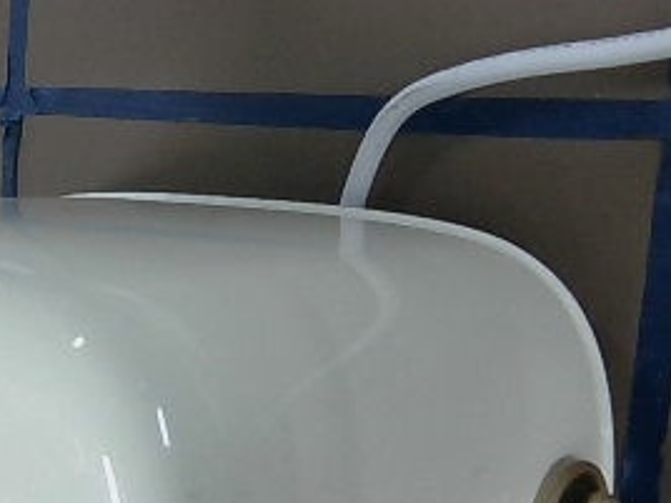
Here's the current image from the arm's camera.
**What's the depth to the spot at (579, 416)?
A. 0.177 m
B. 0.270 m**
B. 0.270 m

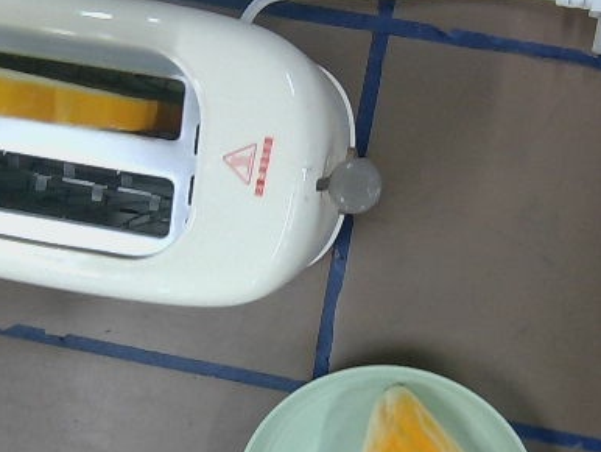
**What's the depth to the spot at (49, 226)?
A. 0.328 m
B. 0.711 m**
A. 0.328 m

